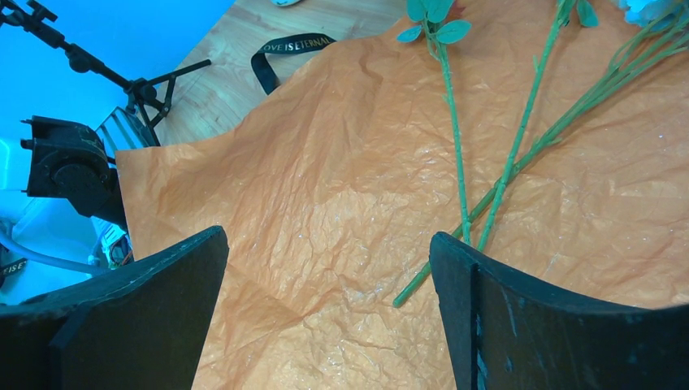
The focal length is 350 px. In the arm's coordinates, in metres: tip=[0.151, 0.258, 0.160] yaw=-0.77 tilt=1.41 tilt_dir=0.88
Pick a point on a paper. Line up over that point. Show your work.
Paper: pixel (323, 183)
Going straight down, the gripper lands at: (418, 302)
Error right in the picture: about -0.079 m
Error up in the picture: about 0.120 m
Picture right, in the arm's axes = (cos(yaw), sin(yaw)) = (cos(-0.77), sin(-0.77)) = (0.718, -0.696)
Picture up, in the arm's axes = (-sin(yaw), cos(yaw)) = (0.696, 0.718)
Move = error right * picture right + error up * picture up = -0.079 * (0.718, -0.696) + 0.120 * (0.696, 0.718) = (0.027, 0.141) m
Goal = tip + move = (0.151, 0.258) + (0.027, 0.141) = (0.178, 0.399) m
Distance to move = sqrt(0.027^2 + 0.141^2) = 0.144 m
Lined up before the move (within 0.02 m)? 0.144 >= 0.02, so no
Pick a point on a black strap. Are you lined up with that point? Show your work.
Black strap: pixel (297, 44)
Going straight down, the gripper lands at: (418, 302)
Error right in the picture: about -0.121 m
Error up in the picture: about 0.345 m
Picture right, in the arm's axes = (cos(yaw), sin(yaw)) = (cos(-0.77), sin(-0.77)) = (0.718, -0.696)
Picture up, in the arm's axes = (-sin(yaw), cos(yaw)) = (0.696, 0.718)
Move = error right * picture right + error up * picture up = -0.121 * (0.718, -0.696) + 0.345 * (0.696, 0.718) = (0.153, 0.332) m
Goal = tip + move = (0.151, 0.258) + (0.153, 0.332) = (0.304, 0.590) m
Distance to move = sqrt(0.153^2 + 0.332^2) = 0.366 m
Lined up (within 0.02 m)? 0.366 >= 0.02, so no
